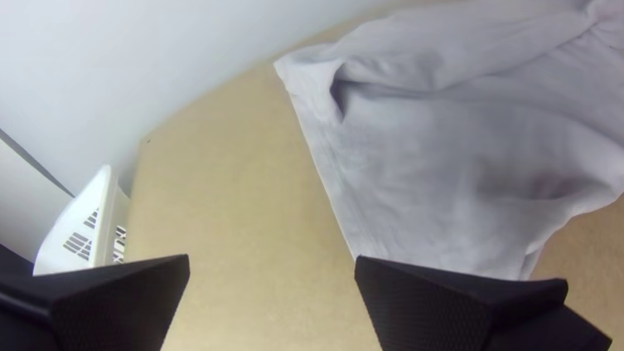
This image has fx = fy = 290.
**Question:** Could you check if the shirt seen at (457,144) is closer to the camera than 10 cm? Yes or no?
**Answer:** No

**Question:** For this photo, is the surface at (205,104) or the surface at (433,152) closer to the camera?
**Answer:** The surface at (433,152)

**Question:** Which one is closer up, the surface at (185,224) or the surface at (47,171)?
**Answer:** The surface at (185,224)

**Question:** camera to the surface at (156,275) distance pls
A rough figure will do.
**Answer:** 7 cm

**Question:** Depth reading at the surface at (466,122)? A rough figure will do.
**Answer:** 22 cm

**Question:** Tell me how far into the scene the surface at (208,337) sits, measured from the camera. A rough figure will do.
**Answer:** 18 cm

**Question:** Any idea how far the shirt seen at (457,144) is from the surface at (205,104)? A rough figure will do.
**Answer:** 34 cm

